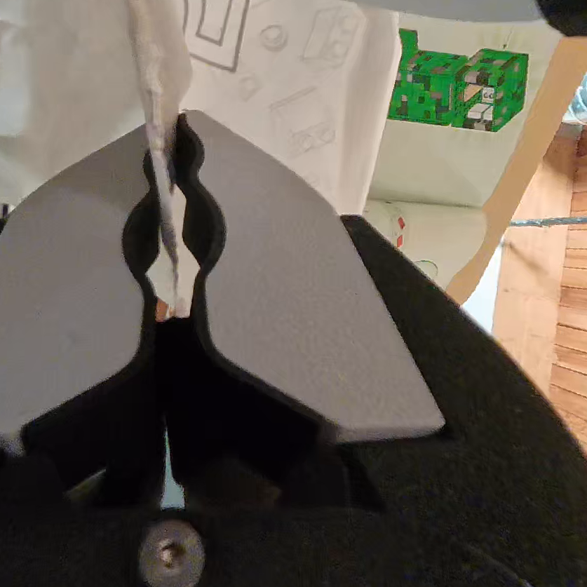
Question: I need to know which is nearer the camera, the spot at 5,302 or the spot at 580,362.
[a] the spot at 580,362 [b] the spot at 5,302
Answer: [b]

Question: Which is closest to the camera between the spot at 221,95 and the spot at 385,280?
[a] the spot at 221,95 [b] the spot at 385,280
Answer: [b]

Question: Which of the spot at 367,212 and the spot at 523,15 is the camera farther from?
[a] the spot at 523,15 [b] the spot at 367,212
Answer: [b]

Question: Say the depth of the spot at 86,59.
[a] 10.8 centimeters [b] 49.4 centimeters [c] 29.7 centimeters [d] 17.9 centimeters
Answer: [a]

